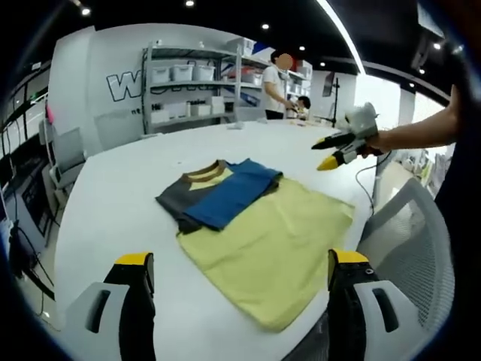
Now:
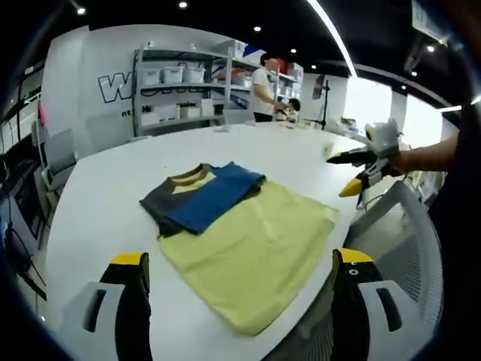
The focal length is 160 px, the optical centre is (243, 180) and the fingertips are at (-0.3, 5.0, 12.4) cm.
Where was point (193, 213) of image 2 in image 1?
[212, 210]
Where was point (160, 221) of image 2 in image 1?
[179, 217]
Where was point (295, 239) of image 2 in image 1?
[315, 235]
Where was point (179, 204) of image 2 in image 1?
[198, 200]
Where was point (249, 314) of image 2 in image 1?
[273, 310]
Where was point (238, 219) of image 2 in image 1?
[258, 215]
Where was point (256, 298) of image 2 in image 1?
[280, 294]
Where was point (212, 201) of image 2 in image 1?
[231, 198]
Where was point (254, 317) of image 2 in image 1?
[279, 314]
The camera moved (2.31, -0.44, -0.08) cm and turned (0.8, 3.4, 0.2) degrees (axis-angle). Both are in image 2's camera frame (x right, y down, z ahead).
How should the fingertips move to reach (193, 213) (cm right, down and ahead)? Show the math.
Same point in image 1: (212, 210)
Lens distortion: too large to triangulate
Depth ≈ 32.1 cm
Right of the camera ≈ -10.6 cm
Down from the camera ≈ 7.1 cm
Offset = (right, down, depth) - fingertips = (-10.6, 7.1, 32.1) - (-0.3, 5.0, 12.4) = (-10.3, 2.1, 19.7) cm
Is that point where the fingertips would close? no
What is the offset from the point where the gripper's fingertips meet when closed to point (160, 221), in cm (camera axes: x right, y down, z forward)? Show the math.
Same point in image 1: (179, 217)
Lens distortion: too large to triangulate
Depth ≈ 28.2 cm
Right of the camera ≈ -16.6 cm
Down from the camera ≈ 8.2 cm
Offset = (right, down, depth) - fingertips = (-16.6, 8.2, 28.2) - (-0.3, 5.0, 12.4) = (-16.3, 3.2, 15.8) cm
Is that point where the fingertips would close? no
